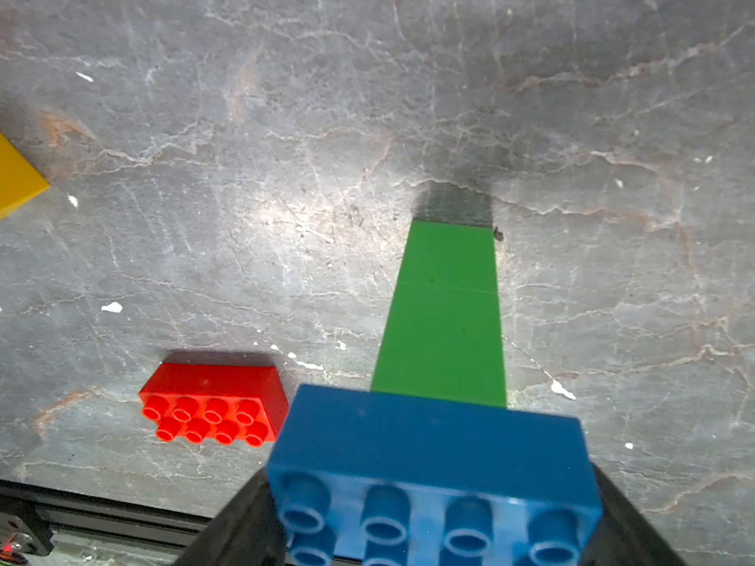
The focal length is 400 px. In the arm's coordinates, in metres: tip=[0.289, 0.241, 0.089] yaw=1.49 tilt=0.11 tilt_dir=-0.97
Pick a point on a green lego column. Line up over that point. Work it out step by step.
Green lego column: pixel (440, 352)
Going straight down, the gripper lands at: (430, 484)
Offset right in the image ≈ 0.000 m
Offset up in the image ≈ 0.022 m
Image right, in the arm's axes = (cos(yaw), sin(yaw)) = (cos(1.49), sin(1.49)) = (0.081, 0.997)
Image up, in the arm's axes = (-sin(yaw), cos(yaw)) = (-0.997, 0.081)
Move = offset right * image right + offset up * image up = 0.000 * (0.081, 0.997) + 0.022 * (-0.997, 0.081) = (-0.022, 0.002) m
New position = tip + move = (0.289, 0.241) + (-0.022, 0.002) = (0.267, 0.243) m
Distance to move = sqrt((-0.022)^2 + 0.002^2) = 0.022 m
Lined up before moving (within 0.02 m)? 0.022 >= 0.02, so no
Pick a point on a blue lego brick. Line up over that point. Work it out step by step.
Blue lego brick: pixel (452, 489)
Going straight down, the gripper lands at: (430, 484)
Offset right in the image ≈ 0.005 m
Offset up in the image ≈ 0.022 m
Image right, in the arm's axes = (cos(yaw), sin(yaw)) = (cos(1.49), sin(1.49)) = (0.081, 0.997)
Image up, in the arm's axes = (-sin(yaw), cos(yaw)) = (-0.997, 0.081)
Move = offset right * image right + offset up * image up = 0.005 * (0.081, 0.997) + 0.022 * (-0.997, 0.081) = (-0.022, 0.007) m
New position = tip + move = (0.289, 0.241) + (-0.022, 0.007) = (0.267, 0.248) m
Distance to move = sqrt((-0.022)^2 + 0.007^2) = 0.023 m
Lined up before moving (within 0.02 m)? 0.023 >= 0.02, so no
